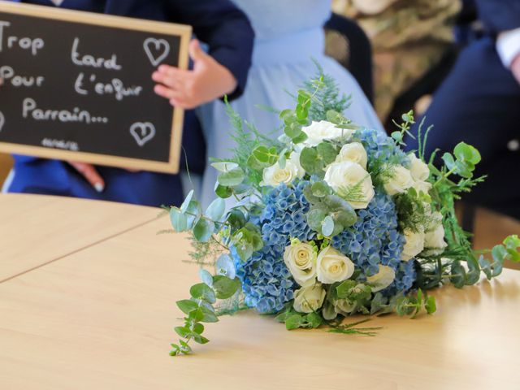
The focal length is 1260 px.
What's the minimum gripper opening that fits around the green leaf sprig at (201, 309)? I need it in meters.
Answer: ~0.05 m.
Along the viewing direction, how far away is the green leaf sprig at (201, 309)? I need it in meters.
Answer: ~1.50 m.
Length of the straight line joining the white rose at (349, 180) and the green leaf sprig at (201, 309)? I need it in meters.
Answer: ~0.23 m.
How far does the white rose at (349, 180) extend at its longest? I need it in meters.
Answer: ~0.06 m.
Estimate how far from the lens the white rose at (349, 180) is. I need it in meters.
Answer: ~1.50 m.
